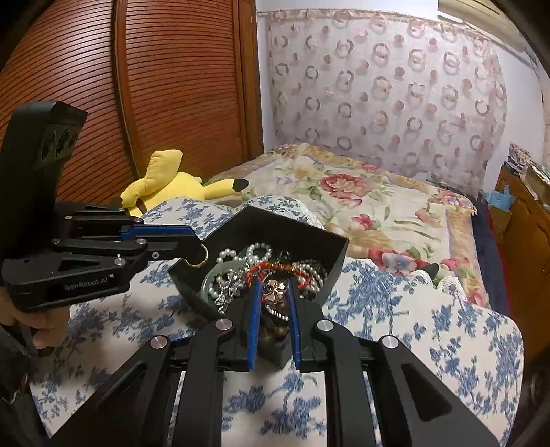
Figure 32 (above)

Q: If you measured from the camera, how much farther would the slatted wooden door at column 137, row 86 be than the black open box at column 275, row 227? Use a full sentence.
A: The depth gap between the black open box at column 275, row 227 and the farther slatted wooden door at column 137, row 86 is 30.8cm.
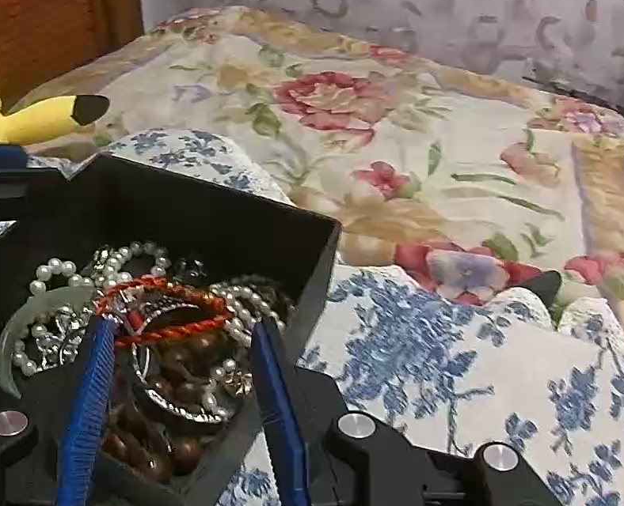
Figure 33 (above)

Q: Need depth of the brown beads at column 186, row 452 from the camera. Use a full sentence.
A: In camera coordinates, the brown beads at column 186, row 452 have a depth of 16.8cm.
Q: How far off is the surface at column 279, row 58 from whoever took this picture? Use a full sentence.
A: The distance from the camera to the surface at column 279, row 58 is 116.3cm.
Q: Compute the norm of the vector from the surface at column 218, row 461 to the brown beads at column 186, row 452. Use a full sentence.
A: The distance separating the surface at column 218, row 461 and the brown beads at column 186, row 452 is roughly 3.8cm.
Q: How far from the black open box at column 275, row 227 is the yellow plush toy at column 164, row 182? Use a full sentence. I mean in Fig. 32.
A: The Euclidean distance from the yellow plush toy at column 164, row 182 to the black open box at column 275, row 227 measures 51.4cm.
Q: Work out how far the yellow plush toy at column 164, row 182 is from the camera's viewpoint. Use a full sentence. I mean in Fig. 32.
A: The estimated depth of the yellow plush toy at column 164, row 182 from the camera is 59.5cm.
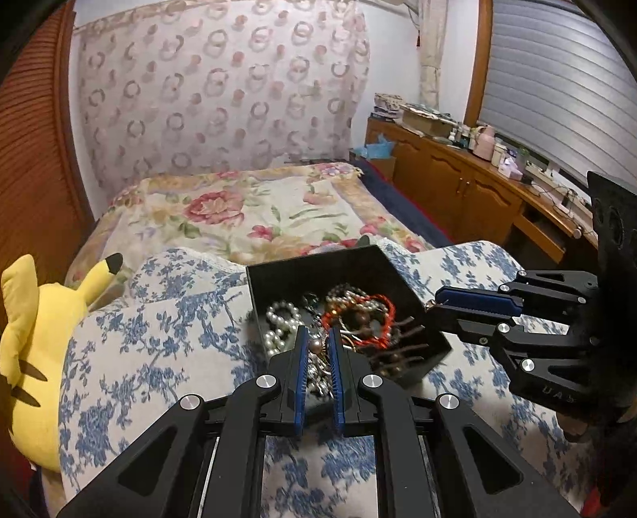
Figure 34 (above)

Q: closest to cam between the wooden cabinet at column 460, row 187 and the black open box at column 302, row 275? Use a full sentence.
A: Of the wooden cabinet at column 460, row 187 and the black open box at column 302, row 275, the camera is closer to the black open box.
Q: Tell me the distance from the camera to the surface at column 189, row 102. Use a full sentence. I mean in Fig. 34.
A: Relative to the camera, the surface at column 189, row 102 sits at a depth of 135.7cm.
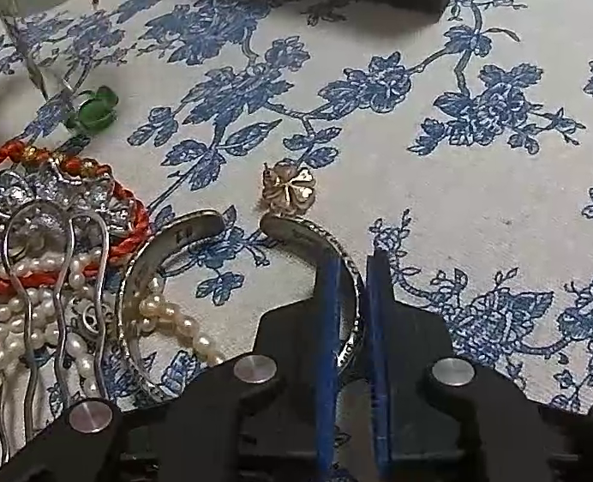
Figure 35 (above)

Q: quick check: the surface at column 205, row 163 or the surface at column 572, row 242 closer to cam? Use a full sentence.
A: When the surface at column 205, row 163 and the surface at column 572, row 242 are compared by distance to the camera, the closer is the surface at column 572, row 242.
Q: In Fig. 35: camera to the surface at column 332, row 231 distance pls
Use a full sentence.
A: In camera coordinates, the surface at column 332, row 231 has a depth of 14.6cm.
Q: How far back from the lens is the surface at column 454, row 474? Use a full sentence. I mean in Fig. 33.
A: Seen from the camera, the surface at column 454, row 474 lies at a depth of 7.5cm.
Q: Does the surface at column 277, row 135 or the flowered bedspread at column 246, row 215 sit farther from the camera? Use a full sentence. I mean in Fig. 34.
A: Between the surface at column 277, row 135 and the flowered bedspread at column 246, row 215, the object deeper in the scene is the surface at column 277, row 135.
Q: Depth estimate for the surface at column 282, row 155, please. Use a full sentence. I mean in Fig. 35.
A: The surface at column 282, row 155 appears at a camera distance of 16.1cm.
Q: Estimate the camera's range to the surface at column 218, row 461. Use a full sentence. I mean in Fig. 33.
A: The z-distance from the camera to the surface at column 218, row 461 is 13.7cm.
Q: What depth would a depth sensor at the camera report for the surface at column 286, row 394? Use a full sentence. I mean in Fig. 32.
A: The distance from the camera to the surface at column 286, row 394 is 14.0cm.
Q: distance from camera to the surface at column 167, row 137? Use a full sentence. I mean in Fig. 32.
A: The surface at column 167, row 137 has a depth from the camera of 79.3cm.
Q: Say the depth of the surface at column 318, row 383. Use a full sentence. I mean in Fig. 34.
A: The camera sees the surface at column 318, row 383 at a depth of 16.3cm.
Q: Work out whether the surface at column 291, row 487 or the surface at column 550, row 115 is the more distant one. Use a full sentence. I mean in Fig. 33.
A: Between the surface at column 291, row 487 and the surface at column 550, row 115, the greater distance from the camera belongs to the surface at column 550, row 115.
